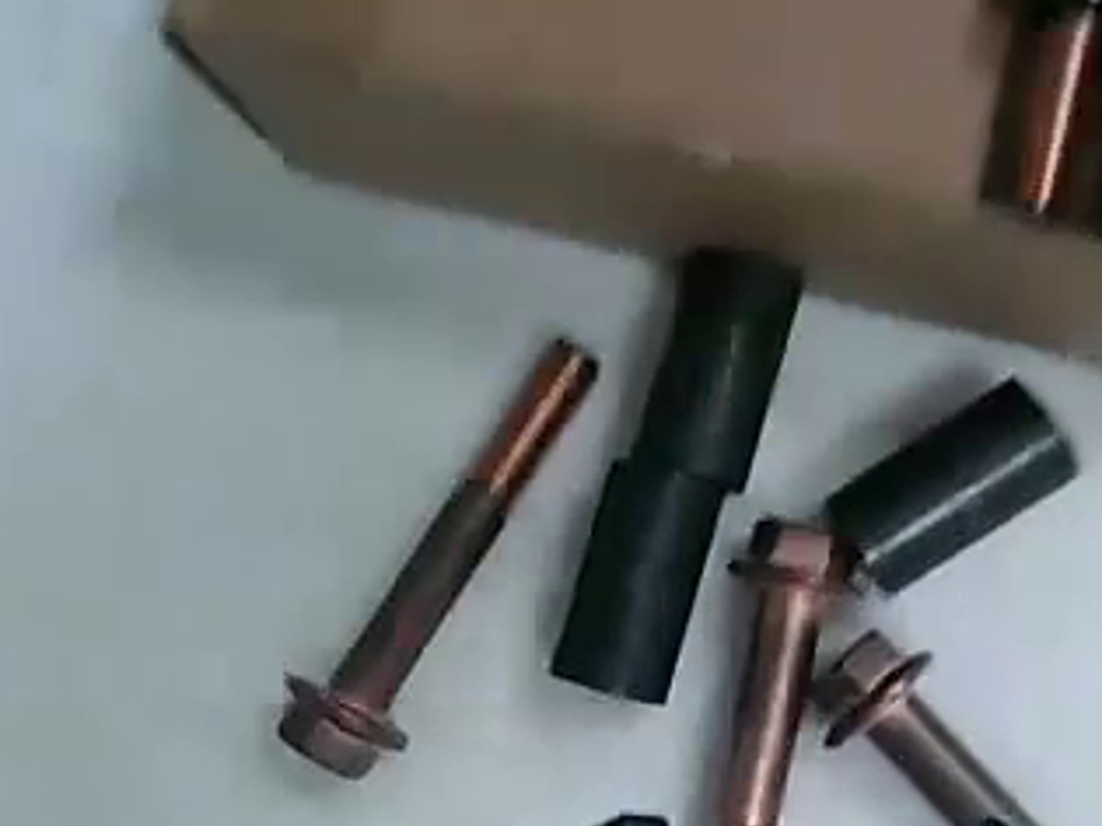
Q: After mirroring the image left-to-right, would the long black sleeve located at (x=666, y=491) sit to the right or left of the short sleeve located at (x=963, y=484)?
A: Right
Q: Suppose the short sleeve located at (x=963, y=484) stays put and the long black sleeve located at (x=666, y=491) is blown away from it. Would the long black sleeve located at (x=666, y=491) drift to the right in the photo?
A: No
